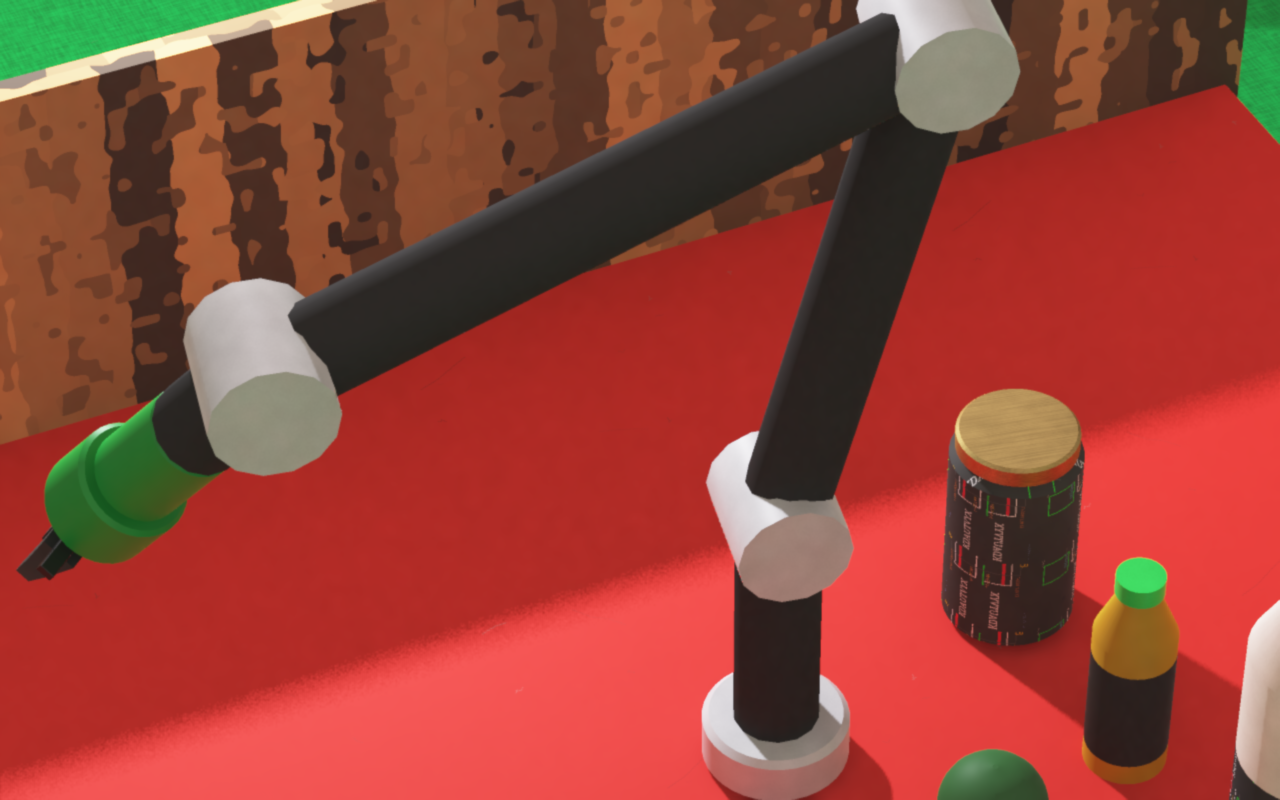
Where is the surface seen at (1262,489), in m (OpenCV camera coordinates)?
(0.405, 0.058, 2.790)

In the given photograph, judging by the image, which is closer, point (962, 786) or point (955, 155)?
point (962, 786)

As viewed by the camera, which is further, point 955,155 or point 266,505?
point 955,155

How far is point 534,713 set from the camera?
2.65m

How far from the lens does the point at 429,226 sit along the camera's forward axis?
9.425ft

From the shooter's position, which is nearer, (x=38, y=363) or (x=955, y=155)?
(x=38, y=363)

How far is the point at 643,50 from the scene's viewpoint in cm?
285.5

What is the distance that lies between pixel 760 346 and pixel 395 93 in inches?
12.26

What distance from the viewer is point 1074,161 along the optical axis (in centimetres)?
304.6

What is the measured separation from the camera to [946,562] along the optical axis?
105.23 inches

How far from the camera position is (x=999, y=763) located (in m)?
2.52

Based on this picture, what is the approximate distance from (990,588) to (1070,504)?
7.7 centimetres

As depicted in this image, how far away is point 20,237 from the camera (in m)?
2.73

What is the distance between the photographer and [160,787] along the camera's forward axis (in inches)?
102.43

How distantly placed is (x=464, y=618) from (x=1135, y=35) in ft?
2.28

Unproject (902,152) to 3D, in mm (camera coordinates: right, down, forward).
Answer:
(141, -133, 2297)

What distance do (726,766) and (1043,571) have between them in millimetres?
235

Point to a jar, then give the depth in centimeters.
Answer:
[1012, 517], 260.4 centimeters
